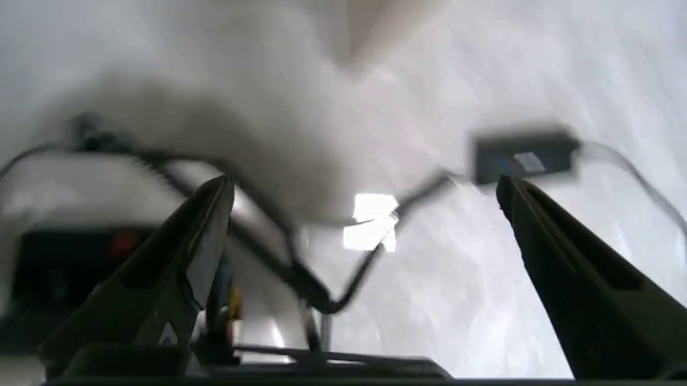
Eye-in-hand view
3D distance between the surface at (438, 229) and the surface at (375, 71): 14.5 in
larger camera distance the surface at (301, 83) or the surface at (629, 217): the surface at (629, 217)
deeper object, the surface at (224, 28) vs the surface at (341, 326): the surface at (341, 326)
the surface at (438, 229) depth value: 30.9 in
